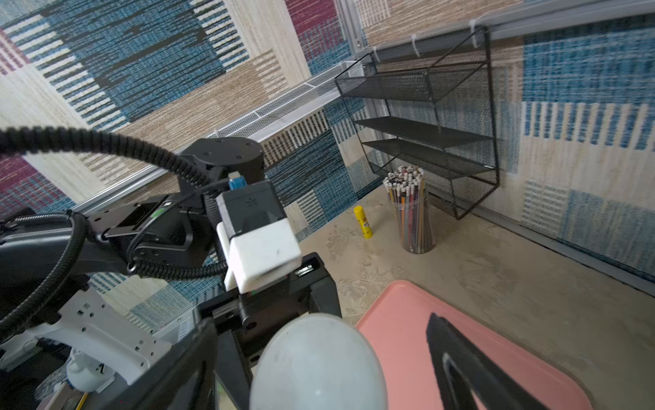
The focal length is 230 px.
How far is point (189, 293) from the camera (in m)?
0.761
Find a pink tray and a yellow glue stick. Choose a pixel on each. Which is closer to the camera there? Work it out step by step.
Pink tray: pixel (392, 325), depth ~ 45.4 cm
Yellow glue stick: pixel (358, 209), depth ~ 62.1 cm
Comparison: 45.4 < 62.1
Closer: pink tray
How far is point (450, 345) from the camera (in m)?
0.081
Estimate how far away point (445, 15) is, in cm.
43.1
